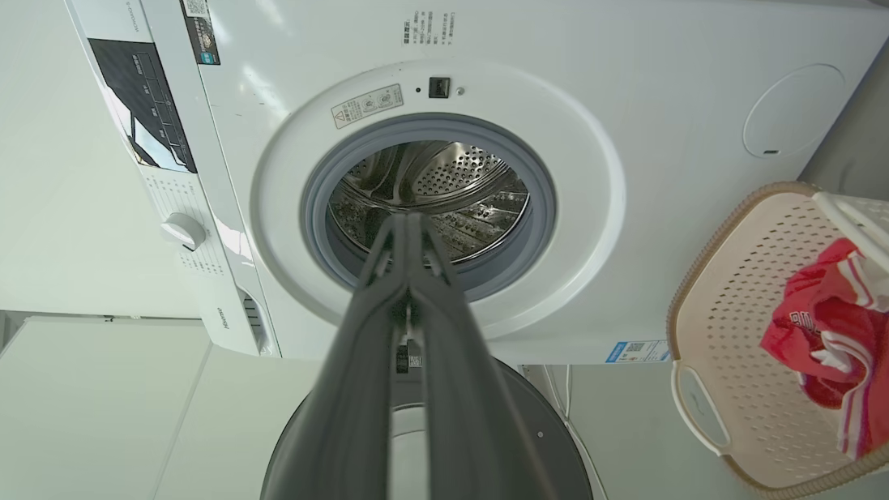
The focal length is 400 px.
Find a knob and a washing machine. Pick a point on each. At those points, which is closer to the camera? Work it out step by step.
Knob: at (183, 231), depth ≈ 52.7 cm
Washing machine: at (554, 96), depth ≈ 42.7 cm
Compare the depths: 42.7 < 52.7
Closer: washing machine
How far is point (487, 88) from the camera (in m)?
0.43
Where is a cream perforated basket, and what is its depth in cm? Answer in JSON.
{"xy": [749, 413], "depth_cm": 46.4}
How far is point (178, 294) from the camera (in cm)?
139.4
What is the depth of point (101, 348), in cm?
141.5
